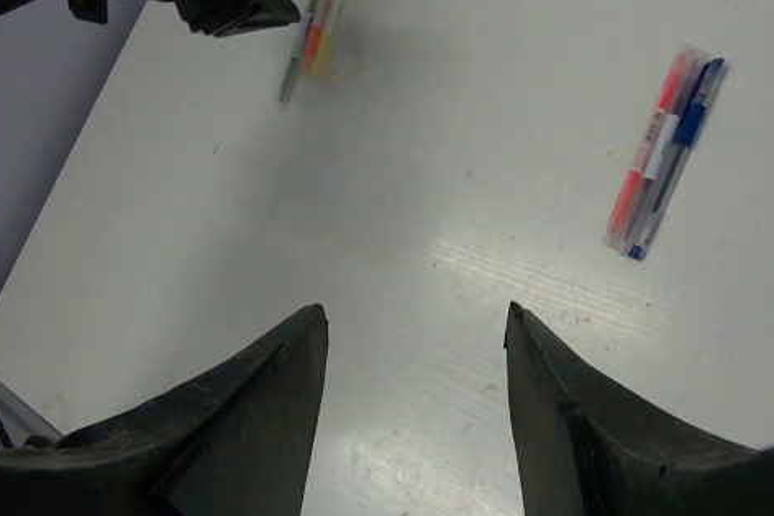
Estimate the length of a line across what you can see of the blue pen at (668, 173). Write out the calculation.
Actual size ≈ 15.0 cm
Edges: (633, 258), (718, 59)
Size in the image = √((718 - 633)² + (258 - 59)²) = 216 px
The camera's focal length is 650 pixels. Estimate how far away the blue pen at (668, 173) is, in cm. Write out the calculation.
Distance = focal length · actual size / size in the image = 650 · 15.0 / 216 = 45.1 cm
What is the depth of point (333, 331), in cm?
51.5
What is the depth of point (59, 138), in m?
0.746
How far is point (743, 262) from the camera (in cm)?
40.0
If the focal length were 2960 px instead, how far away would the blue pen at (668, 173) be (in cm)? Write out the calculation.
Distance = focal length · actual size / size in the image = 2960 · 15.0 / 216 = 205.6 cm
